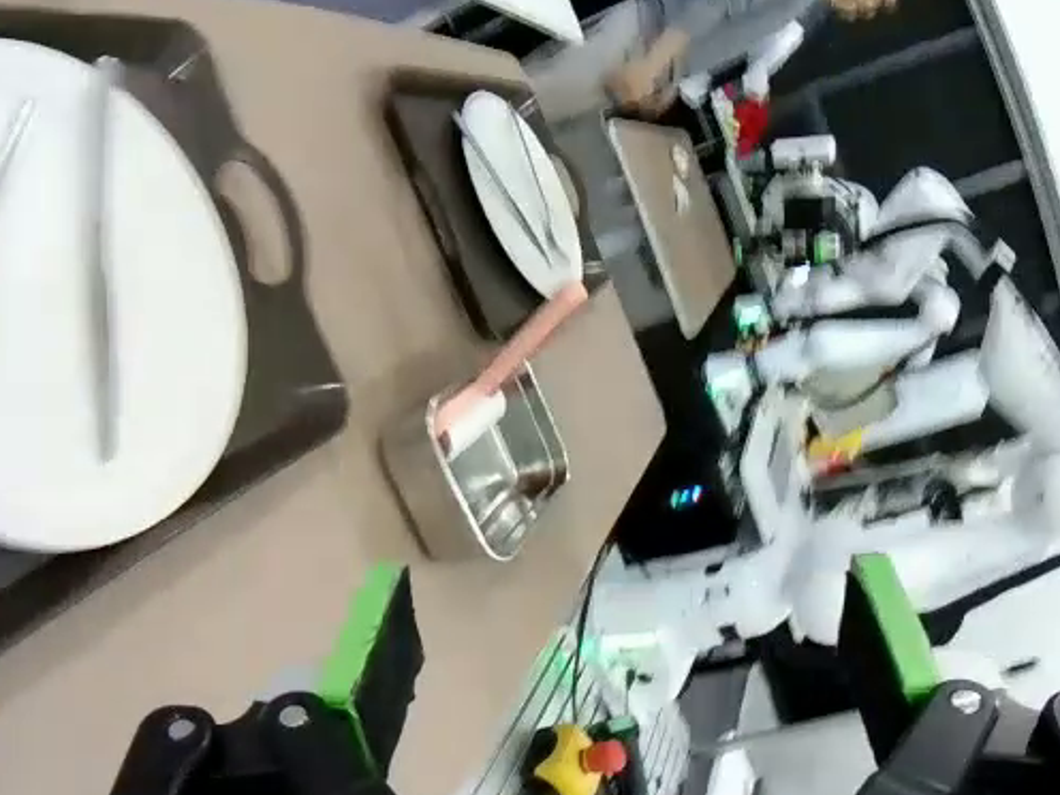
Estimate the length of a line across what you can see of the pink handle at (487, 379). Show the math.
Real size ≈ 14.0 cm
Edges: (436, 433), (580, 285)
Size in pixels = √((580 − 436)² + (433 − 285)²) = 206 px
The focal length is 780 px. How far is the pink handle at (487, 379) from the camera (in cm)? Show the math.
Distance from the camera = focal length × real size ÷ size in pixels = 780 × 14.0 ÷ 206 = 53.0 cm
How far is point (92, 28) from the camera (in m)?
0.34
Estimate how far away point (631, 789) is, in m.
0.90
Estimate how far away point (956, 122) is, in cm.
402.4
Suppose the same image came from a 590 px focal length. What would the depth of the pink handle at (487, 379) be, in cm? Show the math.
Distance from the camera = focal length × real size ÷ size in pixels = 590 × 14.0 ÷ 206 = 40.1 cm
